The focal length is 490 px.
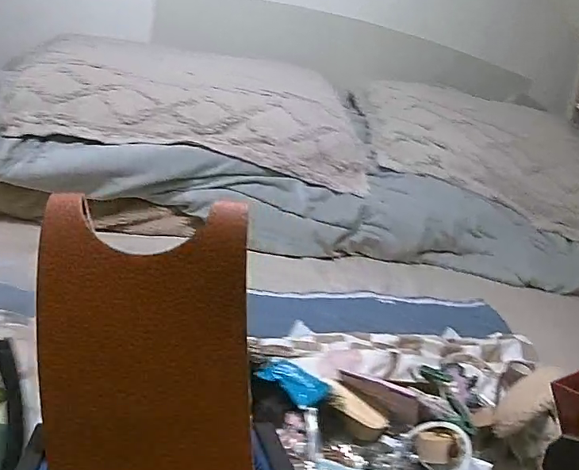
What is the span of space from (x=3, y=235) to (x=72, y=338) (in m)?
0.72

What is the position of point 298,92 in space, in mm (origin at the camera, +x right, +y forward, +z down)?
(28, 898, -266)

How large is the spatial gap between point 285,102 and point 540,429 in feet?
2.13

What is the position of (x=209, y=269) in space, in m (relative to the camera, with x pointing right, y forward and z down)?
(-0.016, 0.095, 0.007)

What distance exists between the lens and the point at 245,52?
3.662ft

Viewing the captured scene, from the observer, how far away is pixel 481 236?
918 mm

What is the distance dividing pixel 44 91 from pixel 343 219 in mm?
543

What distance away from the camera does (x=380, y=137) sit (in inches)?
37.35

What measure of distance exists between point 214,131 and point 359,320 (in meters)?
0.38

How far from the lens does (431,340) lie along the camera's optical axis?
2.082 ft

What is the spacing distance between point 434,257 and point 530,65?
32.34 inches

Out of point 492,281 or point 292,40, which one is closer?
point 492,281

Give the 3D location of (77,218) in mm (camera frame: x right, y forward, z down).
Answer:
(-42, 92, -4)

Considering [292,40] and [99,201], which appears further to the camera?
[292,40]

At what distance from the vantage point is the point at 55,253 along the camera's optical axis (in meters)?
0.09

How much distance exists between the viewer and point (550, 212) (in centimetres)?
97.2

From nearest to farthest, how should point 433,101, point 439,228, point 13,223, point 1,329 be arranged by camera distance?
point 1,329 → point 13,223 → point 439,228 → point 433,101

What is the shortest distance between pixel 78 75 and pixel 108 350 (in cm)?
80.2

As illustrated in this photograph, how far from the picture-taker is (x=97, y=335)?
0.09 meters

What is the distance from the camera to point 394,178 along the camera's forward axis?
894mm

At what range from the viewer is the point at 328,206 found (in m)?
0.84

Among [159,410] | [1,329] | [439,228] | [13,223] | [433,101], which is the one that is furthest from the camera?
[433,101]

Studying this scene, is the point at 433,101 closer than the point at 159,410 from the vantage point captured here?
No
